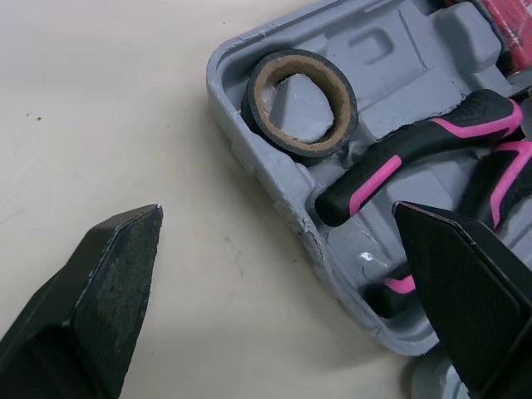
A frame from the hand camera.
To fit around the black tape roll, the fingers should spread four centimetres.
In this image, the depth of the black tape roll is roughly eleven centimetres.
